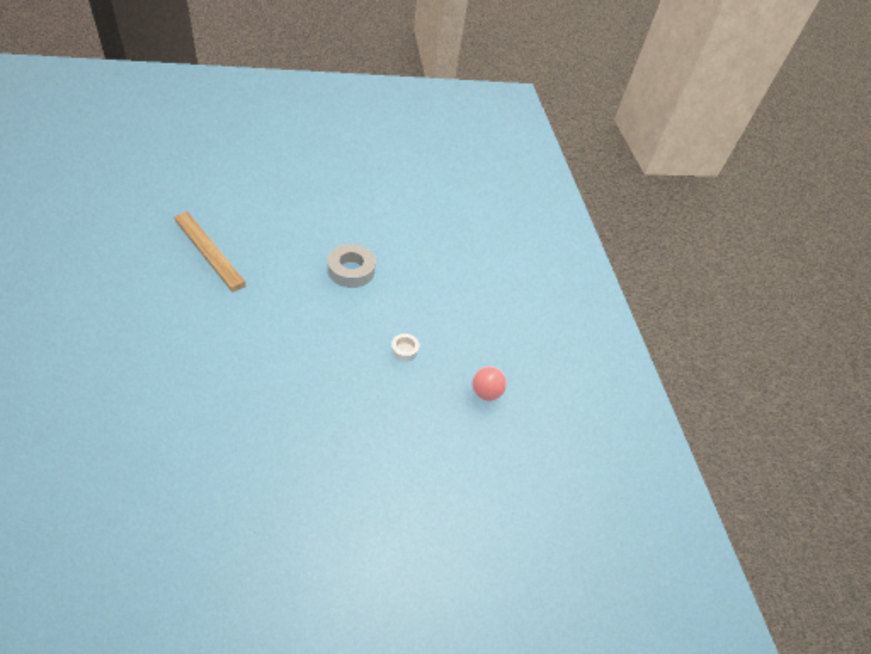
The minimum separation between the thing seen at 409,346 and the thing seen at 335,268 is 0.103 meters.
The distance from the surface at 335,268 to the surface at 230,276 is 0.133 meters.
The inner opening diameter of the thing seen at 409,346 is 0.023 meters.
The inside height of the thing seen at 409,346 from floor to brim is 0.011 meters.
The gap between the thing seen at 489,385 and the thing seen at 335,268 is 0.201 meters.
